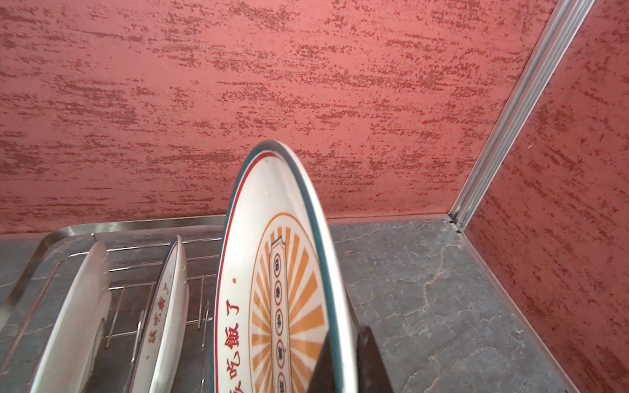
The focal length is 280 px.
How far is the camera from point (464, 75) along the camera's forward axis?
1.448 ft

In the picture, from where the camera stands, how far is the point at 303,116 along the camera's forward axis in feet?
1.430

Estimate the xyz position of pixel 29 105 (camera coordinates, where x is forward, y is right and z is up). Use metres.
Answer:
(0.373, -0.337, 0.103)

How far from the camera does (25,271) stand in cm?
30.4

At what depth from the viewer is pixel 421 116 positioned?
475 mm

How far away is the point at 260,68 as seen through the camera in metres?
0.382

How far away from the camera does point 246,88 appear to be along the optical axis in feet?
1.299

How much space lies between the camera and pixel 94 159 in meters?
0.429

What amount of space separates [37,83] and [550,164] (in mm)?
731

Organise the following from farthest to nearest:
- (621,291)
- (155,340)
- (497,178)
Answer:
1. (497,178)
2. (621,291)
3. (155,340)

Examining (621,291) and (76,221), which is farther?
(76,221)

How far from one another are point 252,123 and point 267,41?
0.112 m

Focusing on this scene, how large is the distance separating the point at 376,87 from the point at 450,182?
11.44 inches

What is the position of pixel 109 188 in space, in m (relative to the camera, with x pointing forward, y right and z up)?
(0.464, -0.304, 0.012)

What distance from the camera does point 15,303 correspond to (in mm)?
288

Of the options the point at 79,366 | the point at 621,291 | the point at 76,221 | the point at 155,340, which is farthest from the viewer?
the point at 76,221

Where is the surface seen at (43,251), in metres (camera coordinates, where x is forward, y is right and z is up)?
(0.327, -0.277, -0.052)

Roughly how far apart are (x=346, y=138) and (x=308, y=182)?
39.4 cm

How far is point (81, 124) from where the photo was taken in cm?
39.6

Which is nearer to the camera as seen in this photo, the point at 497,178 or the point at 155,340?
the point at 155,340

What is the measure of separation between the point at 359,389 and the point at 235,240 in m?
0.168

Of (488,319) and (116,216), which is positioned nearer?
(488,319)

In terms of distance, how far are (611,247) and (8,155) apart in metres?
0.826
